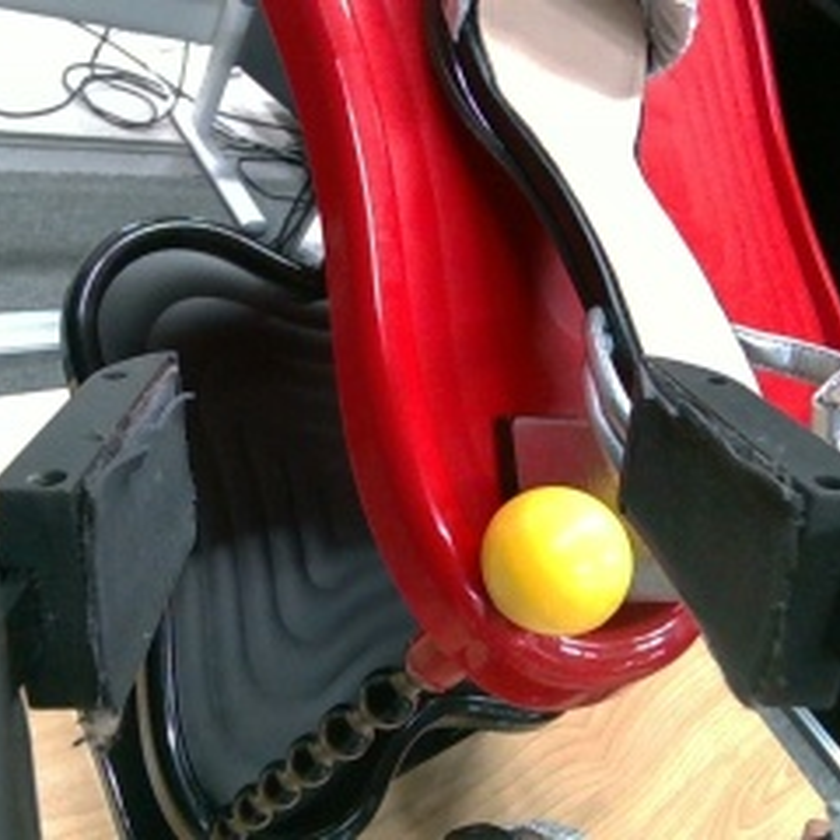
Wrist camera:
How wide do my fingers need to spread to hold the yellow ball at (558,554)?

About 0.030 m.

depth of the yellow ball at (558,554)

About 0.154 m.

